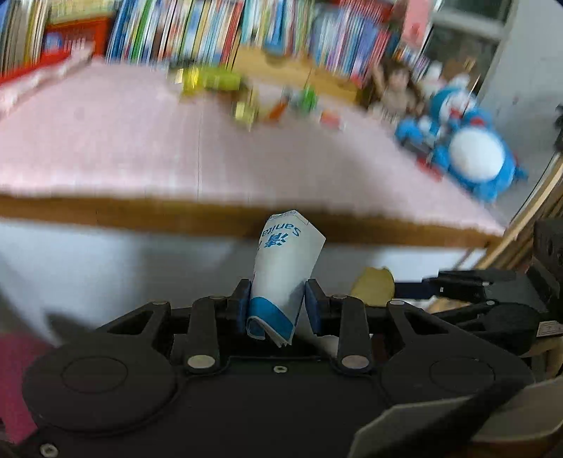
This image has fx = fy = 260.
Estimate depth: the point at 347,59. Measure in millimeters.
About 739 millimeters
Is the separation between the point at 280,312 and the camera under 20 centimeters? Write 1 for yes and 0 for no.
1
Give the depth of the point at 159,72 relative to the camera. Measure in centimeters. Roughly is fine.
About 50 centimeters
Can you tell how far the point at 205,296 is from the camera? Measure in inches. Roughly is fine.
About 15 inches
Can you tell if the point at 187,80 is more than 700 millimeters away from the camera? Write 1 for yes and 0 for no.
0
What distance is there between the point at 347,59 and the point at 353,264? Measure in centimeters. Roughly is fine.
About 70 centimeters
